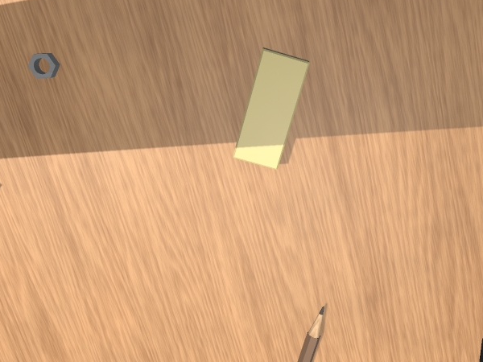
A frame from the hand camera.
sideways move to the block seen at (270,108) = Right by 5 millimetres
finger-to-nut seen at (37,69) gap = 318 millimetres
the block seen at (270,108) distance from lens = 358 millimetres
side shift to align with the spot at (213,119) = Left by 35 millimetres
